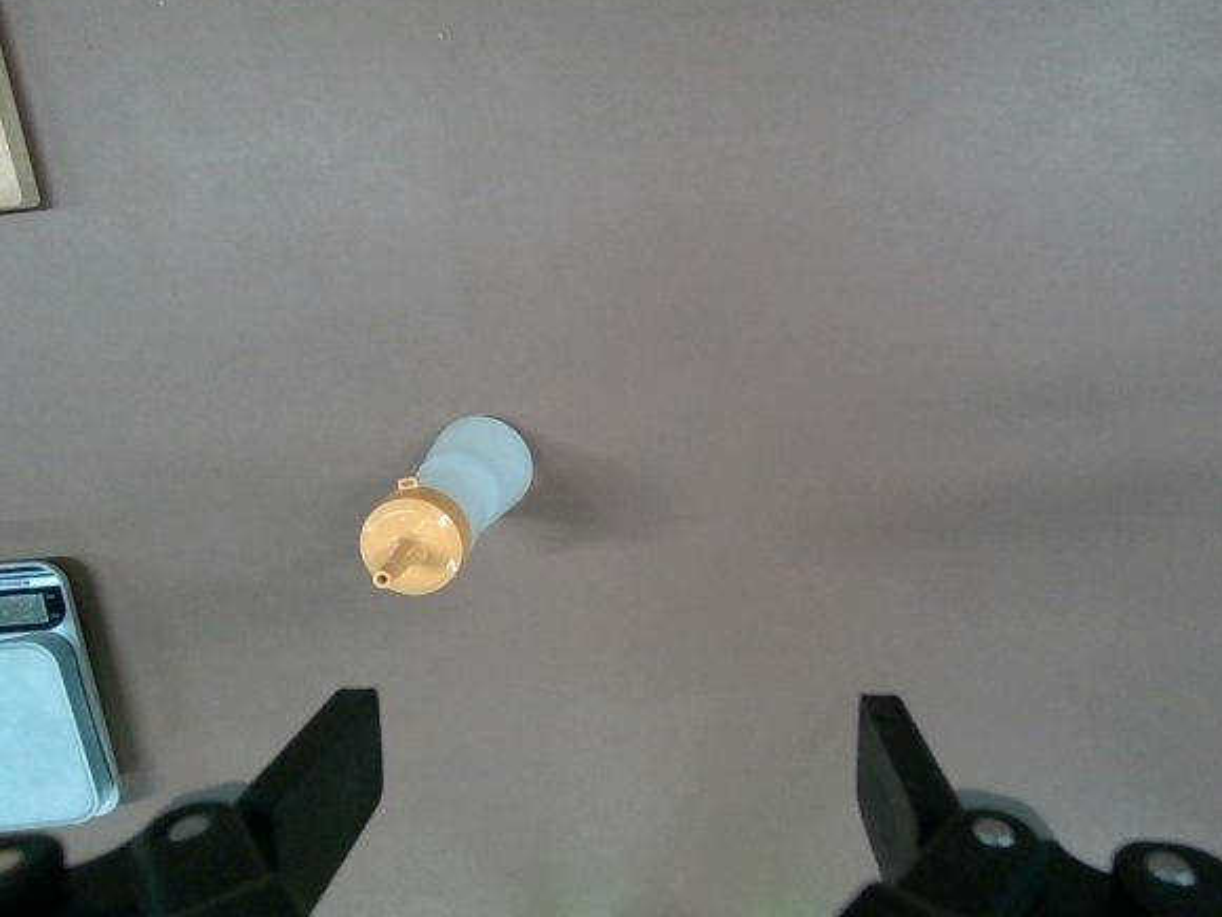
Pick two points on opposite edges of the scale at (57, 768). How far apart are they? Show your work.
Real size ~ 19.2 cm
Opposite edges: (60, 570), (60, 825)
Size in the image = 825 - 570 = 255 px
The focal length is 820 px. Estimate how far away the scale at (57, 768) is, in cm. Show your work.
Distance from the camera = focal length * real size / size in the image = 820 * 19.2 / 255 = 61.7 cm
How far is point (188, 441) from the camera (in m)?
0.570
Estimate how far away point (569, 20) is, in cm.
50.5
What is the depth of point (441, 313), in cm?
54.6
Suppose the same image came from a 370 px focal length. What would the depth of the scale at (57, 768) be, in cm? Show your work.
Distance from the camera = focal length * real size / size in the image = 370 * 19.2 / 255 = 27.9 cm
